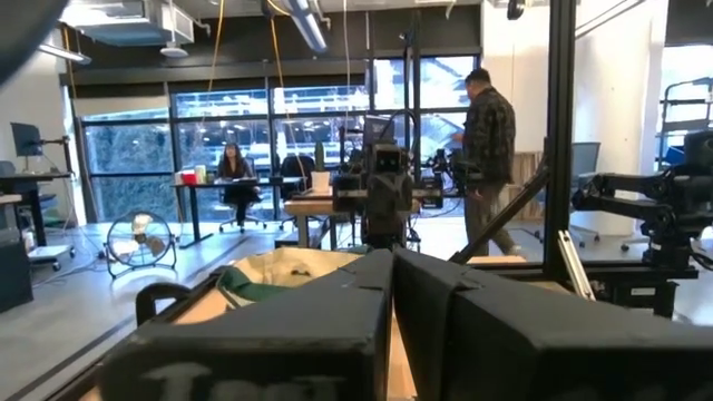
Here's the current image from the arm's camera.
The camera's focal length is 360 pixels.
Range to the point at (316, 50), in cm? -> Measured from the camera, the point at (316, 50) is 455.4 cm away.
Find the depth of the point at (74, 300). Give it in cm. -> From where the picture was taken, the point at (74, 300) is about 290.4 cm away.
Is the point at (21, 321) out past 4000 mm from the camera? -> no
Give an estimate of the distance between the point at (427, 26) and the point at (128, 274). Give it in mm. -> The distance from the point at (427, 26) to the point at (128, 274) is 4374 mm.
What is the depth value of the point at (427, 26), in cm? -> The point at (427, 26) lies at roughly 450.4 cm from the camera.
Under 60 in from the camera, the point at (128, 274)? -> no
